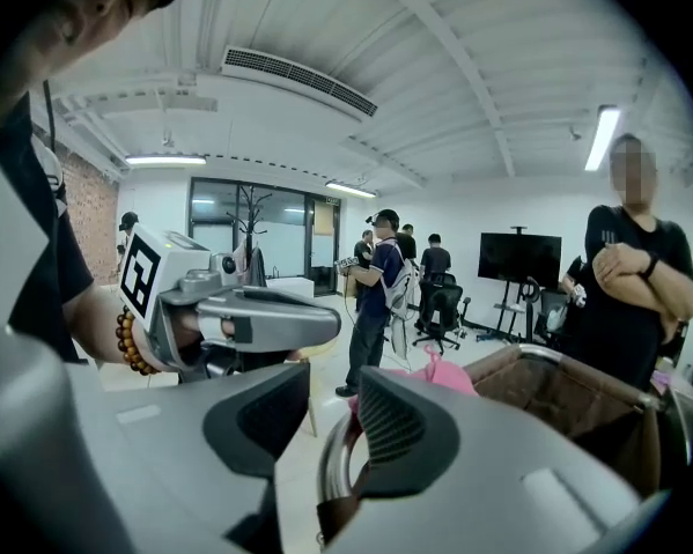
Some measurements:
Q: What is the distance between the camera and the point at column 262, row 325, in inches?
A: ~3.9in
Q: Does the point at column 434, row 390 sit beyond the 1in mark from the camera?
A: yes
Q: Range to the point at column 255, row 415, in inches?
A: ~2.2in
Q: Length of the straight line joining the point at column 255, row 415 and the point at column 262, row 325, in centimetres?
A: ~5.2cm
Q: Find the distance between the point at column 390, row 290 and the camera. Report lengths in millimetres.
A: ~1145mm
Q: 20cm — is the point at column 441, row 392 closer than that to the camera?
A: yes
